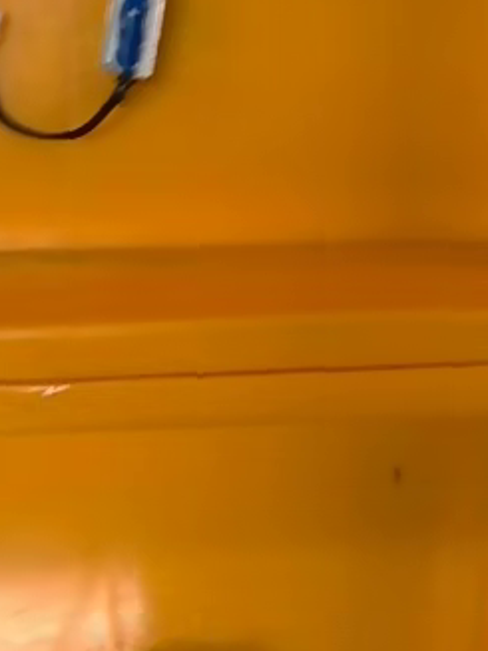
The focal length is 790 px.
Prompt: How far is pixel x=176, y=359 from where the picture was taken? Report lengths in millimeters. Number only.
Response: 209

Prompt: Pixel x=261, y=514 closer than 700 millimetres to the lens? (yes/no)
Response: Yes

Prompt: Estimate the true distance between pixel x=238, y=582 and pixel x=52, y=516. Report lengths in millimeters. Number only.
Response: 77

